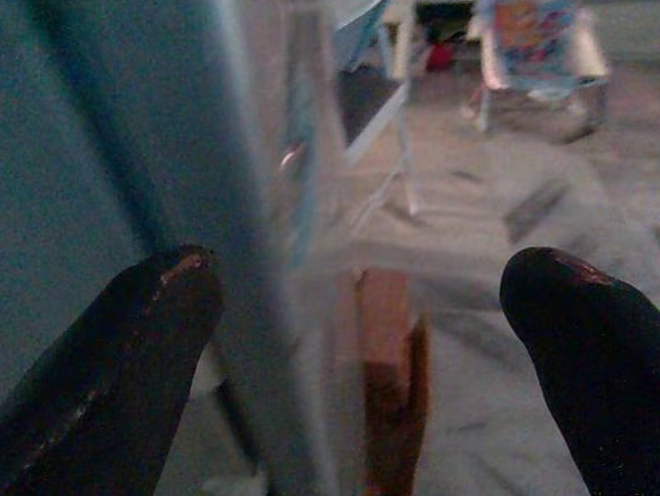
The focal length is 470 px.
What distance is there between the spot at x=92, y=41 and the spot at x=380, y=300 (cm)? Round it. Digits only. 74
What distance is there between the spot at x=73, y=124 and the spot at x=191, y=86 (cm)? Round it. Digits only. 3
What distance is there between the spot at x=185, y=277 and the spot at x=72, y=116 (cm)? Round it. Digits only. 7
The spot at x=185, y=277 and the spot at x=73, y=124: which of them is farther from the lens? spot at x=73, y=124
The spot at x=102, y=162 is less than 30 centimeters from camera, true? Write 1 for yes and 0 for no. 1
the camera and the spot at x=380, y=300 more than 200 centimeters apart? Write 1 for yes and 0 for no. 0
